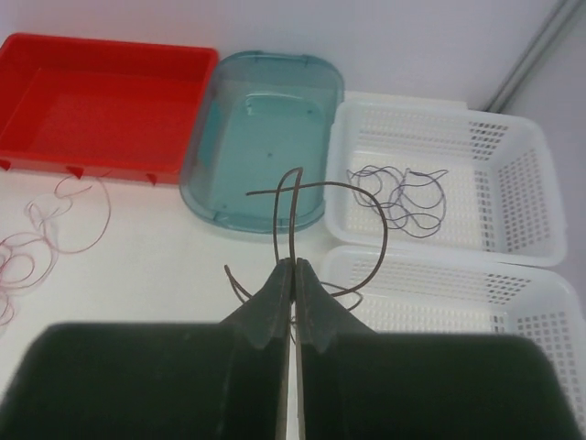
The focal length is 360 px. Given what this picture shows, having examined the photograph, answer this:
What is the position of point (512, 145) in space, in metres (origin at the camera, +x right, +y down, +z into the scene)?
(0.396, -0.137, 0.629)

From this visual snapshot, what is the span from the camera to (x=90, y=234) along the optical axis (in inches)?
24.44

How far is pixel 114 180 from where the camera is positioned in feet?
2.18

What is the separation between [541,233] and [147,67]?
80.0cm

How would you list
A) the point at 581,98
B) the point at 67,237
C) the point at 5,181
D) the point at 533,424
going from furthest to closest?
the point at 5,181 → the point at 67,237 → the point at 581,98 → the point at 533,424

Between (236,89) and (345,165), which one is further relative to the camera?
(236,89)

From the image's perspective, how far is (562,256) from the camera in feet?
1.64

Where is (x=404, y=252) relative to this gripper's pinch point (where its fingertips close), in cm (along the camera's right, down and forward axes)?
(15.8, 2.5, 34.4)

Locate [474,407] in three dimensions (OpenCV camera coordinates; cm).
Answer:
(1.4, 1.4, 2.7)

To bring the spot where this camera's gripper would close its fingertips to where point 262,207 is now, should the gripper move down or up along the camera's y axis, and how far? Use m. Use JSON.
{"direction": "up", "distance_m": 0.043}

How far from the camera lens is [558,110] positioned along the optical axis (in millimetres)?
564

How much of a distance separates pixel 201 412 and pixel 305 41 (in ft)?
2.41

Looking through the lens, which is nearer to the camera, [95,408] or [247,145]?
[95,408]

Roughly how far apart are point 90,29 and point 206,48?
237mm

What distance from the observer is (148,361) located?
0.097 feet

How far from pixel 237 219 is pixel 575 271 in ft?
1.61

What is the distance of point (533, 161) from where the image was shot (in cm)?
58.8

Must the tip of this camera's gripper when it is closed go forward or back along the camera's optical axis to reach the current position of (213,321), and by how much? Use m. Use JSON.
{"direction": "forward", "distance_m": 0.408}

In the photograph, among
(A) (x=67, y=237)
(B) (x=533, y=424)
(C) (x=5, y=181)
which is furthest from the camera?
(C) (x=5, y=181)

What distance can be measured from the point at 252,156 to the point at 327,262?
0.30 m

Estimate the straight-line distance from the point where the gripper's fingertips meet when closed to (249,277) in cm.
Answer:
45.2

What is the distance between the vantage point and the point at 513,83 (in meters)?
0.68

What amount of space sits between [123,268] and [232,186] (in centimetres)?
23.5

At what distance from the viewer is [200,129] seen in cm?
62.6

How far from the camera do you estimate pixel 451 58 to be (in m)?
0.66

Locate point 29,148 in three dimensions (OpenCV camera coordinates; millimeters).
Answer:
(-518, -143, 690)

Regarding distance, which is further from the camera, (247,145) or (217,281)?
(247,145)
